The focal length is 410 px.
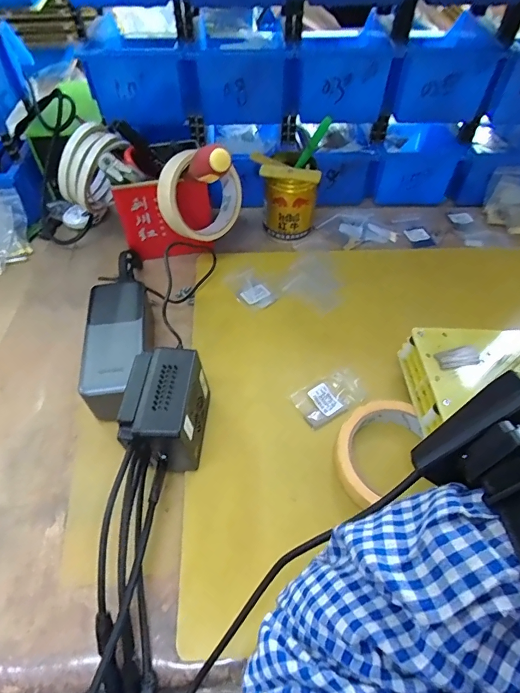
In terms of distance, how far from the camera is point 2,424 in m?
0.376

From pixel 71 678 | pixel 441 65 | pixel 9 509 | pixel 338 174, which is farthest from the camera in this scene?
pixel 338 174

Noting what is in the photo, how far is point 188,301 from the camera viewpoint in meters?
0.469

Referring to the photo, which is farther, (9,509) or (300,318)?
(300,318)

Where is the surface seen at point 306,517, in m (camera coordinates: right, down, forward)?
(0.038, 0.140, 0.338)

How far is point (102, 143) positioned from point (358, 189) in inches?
12.63

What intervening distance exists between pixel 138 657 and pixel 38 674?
66 mm

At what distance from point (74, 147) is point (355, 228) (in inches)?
13.51

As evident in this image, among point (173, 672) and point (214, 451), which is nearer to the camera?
point (173, 672)

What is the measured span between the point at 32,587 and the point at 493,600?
29.9 centimetres

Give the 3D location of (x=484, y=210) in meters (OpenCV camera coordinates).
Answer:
(0.307, -0.186, 0.568)

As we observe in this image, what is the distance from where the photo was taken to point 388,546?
193 millimetres

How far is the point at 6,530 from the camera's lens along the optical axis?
321 mm

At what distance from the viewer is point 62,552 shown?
0.313m

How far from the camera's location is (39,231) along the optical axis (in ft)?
1.768

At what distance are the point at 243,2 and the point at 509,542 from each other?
1.647ft

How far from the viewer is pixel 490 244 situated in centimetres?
52.8

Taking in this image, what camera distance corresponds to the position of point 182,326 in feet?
1.482

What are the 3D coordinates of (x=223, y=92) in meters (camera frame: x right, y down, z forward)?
(-0.041, -0.283, 0.461)

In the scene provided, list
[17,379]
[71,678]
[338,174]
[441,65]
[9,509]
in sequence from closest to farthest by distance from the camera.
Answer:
1. [71,678]
2. [9,509]
3. [17,379]
4. [441,65]
5. [338,174]

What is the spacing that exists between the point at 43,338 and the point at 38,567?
22.1 centimetres

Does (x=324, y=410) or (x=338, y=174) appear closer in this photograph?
(x=324, y=410)

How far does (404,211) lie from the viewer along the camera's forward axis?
573 mm
